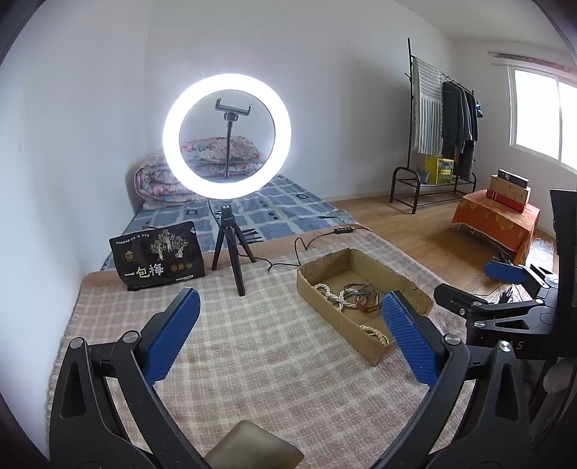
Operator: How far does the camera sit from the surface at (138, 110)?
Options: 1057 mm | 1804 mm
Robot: 1057 mm
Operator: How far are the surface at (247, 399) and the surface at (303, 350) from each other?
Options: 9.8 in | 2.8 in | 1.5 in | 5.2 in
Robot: 5.2 in
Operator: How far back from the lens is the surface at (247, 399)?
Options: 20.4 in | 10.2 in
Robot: 10.2 in
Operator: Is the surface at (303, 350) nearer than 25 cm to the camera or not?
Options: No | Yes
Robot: No
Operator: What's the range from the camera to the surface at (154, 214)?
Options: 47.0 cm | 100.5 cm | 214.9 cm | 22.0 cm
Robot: 100.5 cm
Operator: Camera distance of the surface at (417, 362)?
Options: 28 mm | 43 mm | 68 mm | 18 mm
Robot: 68 mm
